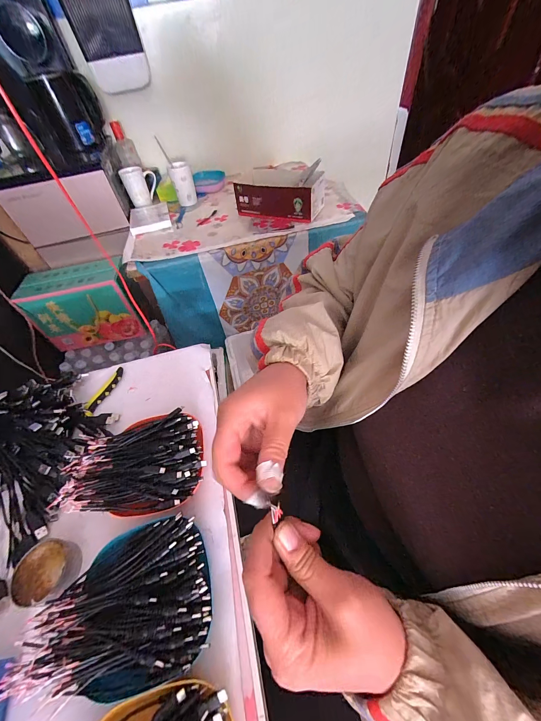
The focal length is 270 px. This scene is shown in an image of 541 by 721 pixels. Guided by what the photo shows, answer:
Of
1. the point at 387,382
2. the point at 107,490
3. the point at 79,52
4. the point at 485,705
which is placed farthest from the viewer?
the point at 79,52

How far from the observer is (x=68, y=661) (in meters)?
0.249

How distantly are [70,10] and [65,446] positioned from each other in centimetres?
103.0

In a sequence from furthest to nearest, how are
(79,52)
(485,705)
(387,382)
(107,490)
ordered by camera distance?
(79,52) → (107,490) → (387,382) → (485,705)

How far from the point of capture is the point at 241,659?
0.277 metres

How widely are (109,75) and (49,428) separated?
948 mm

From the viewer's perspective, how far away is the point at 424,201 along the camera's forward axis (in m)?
0.204

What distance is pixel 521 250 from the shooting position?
0.155 metres

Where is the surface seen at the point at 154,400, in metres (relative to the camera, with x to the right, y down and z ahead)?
(-0.207, 0.071, 0.490)

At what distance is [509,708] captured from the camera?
0.475 ft

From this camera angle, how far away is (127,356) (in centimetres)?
94.4

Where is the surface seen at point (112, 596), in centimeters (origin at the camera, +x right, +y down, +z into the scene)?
(-16.2, 24.2, 28.0)

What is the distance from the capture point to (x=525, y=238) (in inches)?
6.05

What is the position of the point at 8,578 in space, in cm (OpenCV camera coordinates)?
(-32.2, 26.8, 33.7)

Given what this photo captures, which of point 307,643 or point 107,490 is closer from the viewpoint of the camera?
point 307,643

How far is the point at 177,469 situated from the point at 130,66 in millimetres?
1051

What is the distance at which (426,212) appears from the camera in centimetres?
20.5

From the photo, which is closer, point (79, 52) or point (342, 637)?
point (342, 637)

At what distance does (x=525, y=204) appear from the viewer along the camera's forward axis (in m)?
0.156

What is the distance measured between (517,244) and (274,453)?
0.649 ft

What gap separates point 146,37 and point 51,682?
140.2 cm

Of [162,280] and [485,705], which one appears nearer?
[485,705]
